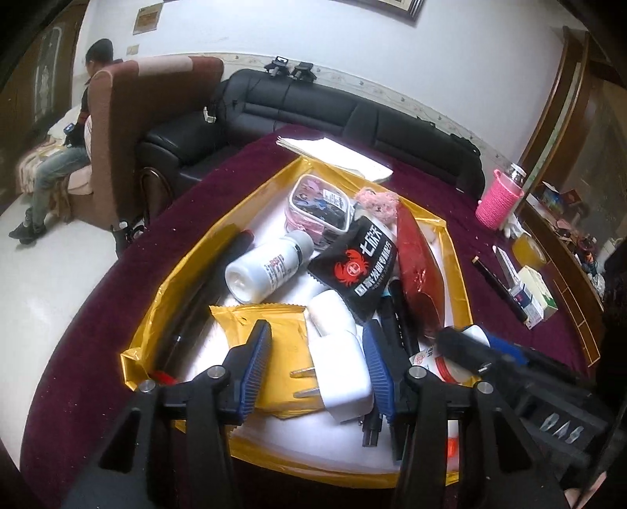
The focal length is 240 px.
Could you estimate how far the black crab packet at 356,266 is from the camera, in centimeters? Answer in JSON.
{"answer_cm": 17.6}
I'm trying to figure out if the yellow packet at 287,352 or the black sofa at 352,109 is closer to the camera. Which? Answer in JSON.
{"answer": "yellow packet"}
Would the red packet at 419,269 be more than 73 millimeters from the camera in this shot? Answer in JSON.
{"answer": true}
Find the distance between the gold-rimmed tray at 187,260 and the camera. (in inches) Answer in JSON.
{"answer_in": 5.2}
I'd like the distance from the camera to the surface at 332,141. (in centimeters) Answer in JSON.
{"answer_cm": 50.6}
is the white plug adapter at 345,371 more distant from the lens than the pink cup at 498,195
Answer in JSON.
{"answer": false}
